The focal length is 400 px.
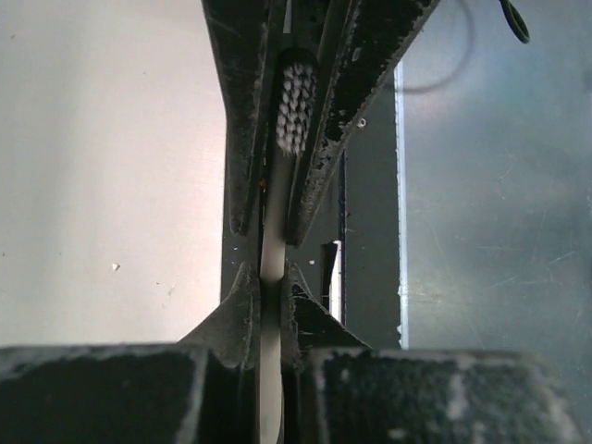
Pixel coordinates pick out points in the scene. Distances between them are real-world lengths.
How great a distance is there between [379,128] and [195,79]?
0.167m

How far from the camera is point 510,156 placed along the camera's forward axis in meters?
0.451

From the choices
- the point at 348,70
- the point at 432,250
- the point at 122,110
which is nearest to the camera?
the point at 348,70

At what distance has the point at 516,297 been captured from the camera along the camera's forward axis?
42.6cm

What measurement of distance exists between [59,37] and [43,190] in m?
0.100

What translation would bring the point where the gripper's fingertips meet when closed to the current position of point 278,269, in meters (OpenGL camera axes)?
(0.003, 0.004, 0.033)

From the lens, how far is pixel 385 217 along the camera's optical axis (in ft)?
1.156

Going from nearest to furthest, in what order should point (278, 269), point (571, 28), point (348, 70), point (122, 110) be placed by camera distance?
point (348, 70) < point (278, 269) < point (122, 110) < point (571, 28)

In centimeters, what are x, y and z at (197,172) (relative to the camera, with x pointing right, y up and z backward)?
(-7.1, 3.5, -28.1)

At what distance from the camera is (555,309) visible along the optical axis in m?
0.456

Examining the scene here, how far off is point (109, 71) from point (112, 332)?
171mm

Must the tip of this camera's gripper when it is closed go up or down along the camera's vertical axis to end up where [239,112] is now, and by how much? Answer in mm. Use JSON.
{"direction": "up", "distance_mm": 42}

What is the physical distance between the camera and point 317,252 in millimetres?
317

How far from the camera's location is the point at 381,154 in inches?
14.10

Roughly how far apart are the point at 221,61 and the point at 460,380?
0.072 metres

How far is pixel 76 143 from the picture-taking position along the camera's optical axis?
245 mm

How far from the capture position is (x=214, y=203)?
0.934 ft

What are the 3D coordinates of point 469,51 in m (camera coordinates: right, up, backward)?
(0.188, 0.186, -0.440)

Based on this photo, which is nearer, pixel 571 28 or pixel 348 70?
pixel 348 70

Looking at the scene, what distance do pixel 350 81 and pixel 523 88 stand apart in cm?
49.1

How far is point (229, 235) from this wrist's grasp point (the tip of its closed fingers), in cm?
14.5

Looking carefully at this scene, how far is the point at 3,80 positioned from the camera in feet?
0.751

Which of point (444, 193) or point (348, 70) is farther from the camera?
point (444, 193)

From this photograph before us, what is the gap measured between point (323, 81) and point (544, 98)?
52.4 centimetres

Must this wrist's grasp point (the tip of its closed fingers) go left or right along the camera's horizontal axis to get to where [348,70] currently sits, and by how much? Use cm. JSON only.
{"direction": "right", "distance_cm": 1.9}

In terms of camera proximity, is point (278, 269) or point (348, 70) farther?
point (278, 269)

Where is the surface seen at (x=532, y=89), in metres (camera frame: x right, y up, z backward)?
(0.283, 0.160, -0.488)
